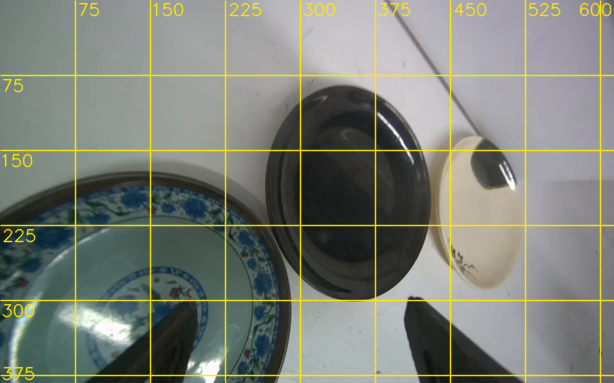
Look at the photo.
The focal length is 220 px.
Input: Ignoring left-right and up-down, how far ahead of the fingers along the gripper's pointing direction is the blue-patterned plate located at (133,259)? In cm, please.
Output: 2.5
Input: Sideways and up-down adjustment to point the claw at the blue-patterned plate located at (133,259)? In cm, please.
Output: left 8.7 / up 0.7
